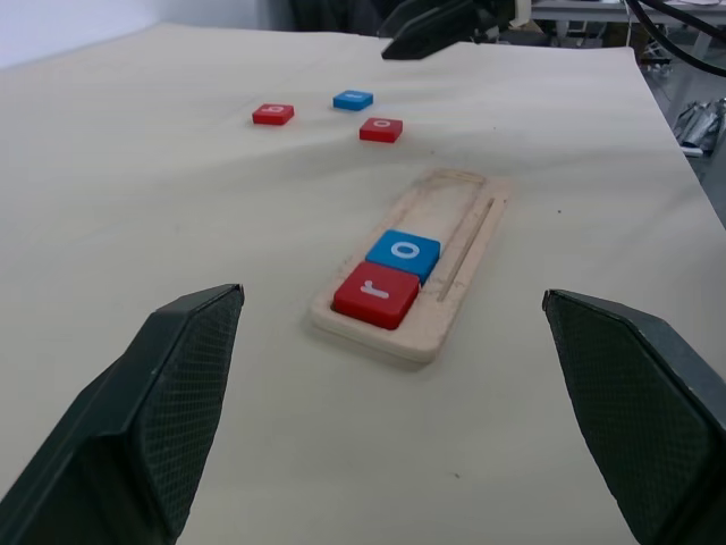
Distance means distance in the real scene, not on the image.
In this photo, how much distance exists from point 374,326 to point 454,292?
0.130 feet

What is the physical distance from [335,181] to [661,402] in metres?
0.254

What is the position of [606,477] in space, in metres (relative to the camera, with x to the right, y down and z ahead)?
(0.042, 0.035, 0.077)

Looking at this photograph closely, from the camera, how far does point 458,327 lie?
182 mm

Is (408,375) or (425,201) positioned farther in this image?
(425,201)

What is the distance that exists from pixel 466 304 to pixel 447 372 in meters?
0.040

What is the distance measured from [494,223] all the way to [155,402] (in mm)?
207

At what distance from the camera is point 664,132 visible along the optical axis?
1.198 feet

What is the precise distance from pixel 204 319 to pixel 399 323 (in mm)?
104

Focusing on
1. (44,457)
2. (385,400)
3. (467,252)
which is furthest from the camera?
(467,252)

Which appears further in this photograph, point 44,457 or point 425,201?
point 425,201

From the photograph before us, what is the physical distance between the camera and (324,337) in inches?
6.96

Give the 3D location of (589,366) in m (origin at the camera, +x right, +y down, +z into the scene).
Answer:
(0.042, 0.017, 0.083)

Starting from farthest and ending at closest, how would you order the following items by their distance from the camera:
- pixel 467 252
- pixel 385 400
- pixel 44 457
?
1. pixel 467 252
2. pixel 385 400
3. pixel 44 457

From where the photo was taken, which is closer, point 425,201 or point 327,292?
point 327,292

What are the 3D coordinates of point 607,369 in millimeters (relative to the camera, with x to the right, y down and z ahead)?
(42, 16, 77)

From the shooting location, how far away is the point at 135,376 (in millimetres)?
62

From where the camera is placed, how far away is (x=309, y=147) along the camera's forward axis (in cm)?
34.6

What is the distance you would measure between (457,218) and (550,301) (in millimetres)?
148

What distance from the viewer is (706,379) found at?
62 mm

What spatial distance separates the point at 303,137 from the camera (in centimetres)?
36.1

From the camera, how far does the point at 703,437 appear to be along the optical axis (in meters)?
0.057

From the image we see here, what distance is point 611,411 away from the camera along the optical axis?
75 millimetres
